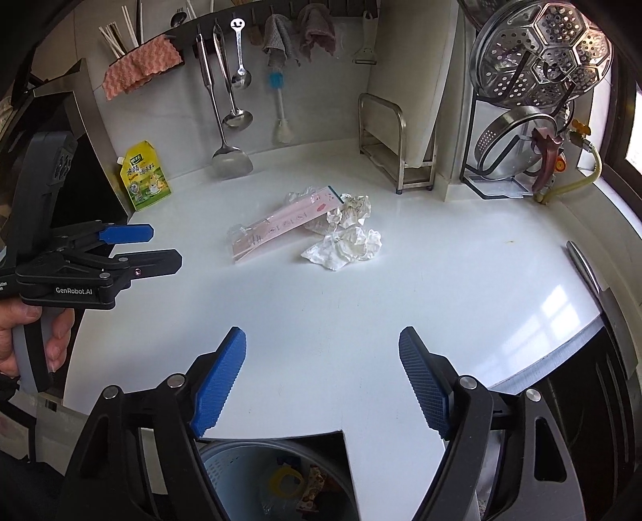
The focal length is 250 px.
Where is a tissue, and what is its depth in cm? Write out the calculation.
Pixel: (340, 248)
Edge pixels: (309, 260), (380, 236)
Apparent span = sqrt((380 - 309)^2 + (260 - 236)^2) = 75 px
Real span ≈ 10.3 cm
Depth = focal length * real span / apparent span = 250 * 10.3 / 75 = 34.3 cm
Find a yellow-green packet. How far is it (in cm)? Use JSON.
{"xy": [141, 172], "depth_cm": 48.6}
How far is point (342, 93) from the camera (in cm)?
46.4
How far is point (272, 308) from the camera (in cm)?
29.9
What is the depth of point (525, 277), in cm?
28.4
